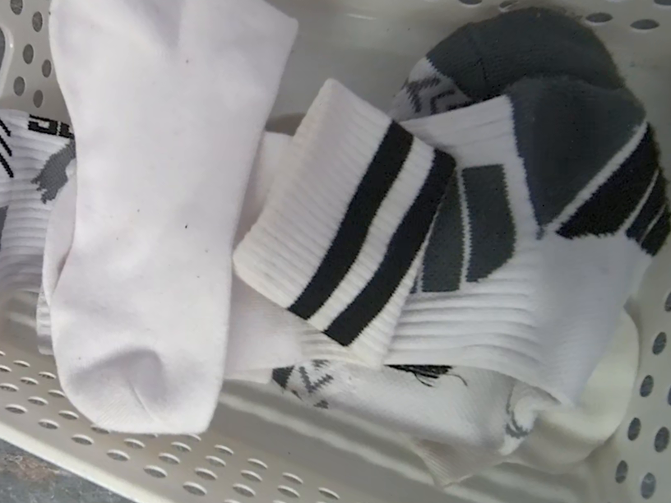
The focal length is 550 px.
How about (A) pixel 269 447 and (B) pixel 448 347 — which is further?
(A) pixel 269 447

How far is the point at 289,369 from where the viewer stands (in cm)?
21.6

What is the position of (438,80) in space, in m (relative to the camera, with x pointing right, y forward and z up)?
(0.034, 0.229, 0.059)

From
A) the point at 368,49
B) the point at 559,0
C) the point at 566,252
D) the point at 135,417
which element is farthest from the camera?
the point at 368,49

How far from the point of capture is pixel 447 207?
0.206m

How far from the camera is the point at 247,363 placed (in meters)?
0.193

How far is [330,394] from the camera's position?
0.221m

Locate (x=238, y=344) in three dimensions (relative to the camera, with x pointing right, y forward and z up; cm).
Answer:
(-3.4, 19.0, -3.0)

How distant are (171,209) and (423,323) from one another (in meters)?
0.094

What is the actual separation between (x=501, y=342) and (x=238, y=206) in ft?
0.306

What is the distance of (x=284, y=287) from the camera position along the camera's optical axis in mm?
181

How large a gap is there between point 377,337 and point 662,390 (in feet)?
0.310

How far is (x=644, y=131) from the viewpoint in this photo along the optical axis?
8.23 inches

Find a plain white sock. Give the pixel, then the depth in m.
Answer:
[155,175], 0.190 m

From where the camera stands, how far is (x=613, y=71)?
0.231 meters

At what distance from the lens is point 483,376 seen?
0.217 m

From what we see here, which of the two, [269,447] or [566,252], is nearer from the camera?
[566,252]
